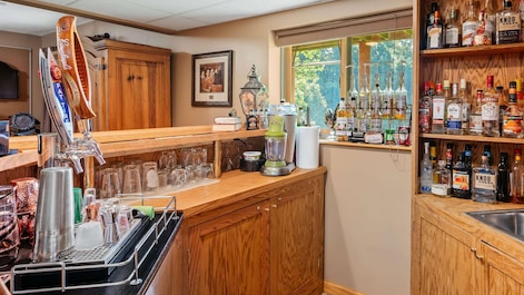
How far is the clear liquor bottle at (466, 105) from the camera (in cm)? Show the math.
Opposite edges: (463, 77), (467, 134)
Real size ≈ 32.6 cm
Size in pixels = √((467 − 463)² + (134 − 77)²) = 57 px
Focal length ≈ 340 px
Depth = focal length × real size / size in pixels = 340 × 32.6 / 57 = 194.5 cm
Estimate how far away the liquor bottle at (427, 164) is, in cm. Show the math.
Opposite edges: (428, 141), (424, 193)
Real size ≈ 30.9 cm
Size in pixels = √((428 − 424)² + (193 − 141)²) = 52 px
Depth = focal length × real size / size in pixels = 340 × 30.9 / 52 = 202.0 cm
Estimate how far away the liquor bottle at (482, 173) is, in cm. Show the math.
Opposite edges: (484, 151), (484, 202)
Real size ≈ 27.7 cm
Size in pixels = 202 − 151 = 51 px
Depth = focal length × real size / size in pixels = 340 × 27.7 / 51 = 184.7 cm
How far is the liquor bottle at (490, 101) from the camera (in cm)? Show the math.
Opposite edges: (490, 74), (490, 136)
Real size ≈ 33.5 cm
Size in pixels = 136 − 74 = 62 px
Depth = focal length × real size / size in pixels = 340 × 33.5 / 62 = 183.7 cm
